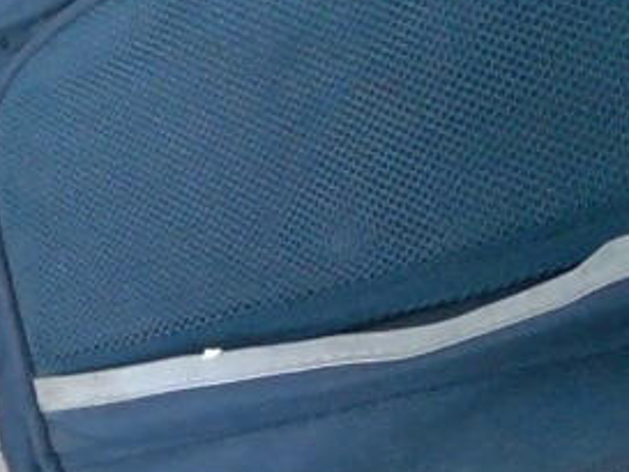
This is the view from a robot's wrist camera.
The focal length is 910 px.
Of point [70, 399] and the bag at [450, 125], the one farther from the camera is point [70, 399].
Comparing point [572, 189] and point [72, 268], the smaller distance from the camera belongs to point [572, 189].
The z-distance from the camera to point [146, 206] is 23 cm.
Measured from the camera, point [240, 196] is 22 cm away.
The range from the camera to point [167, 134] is 23 cm.
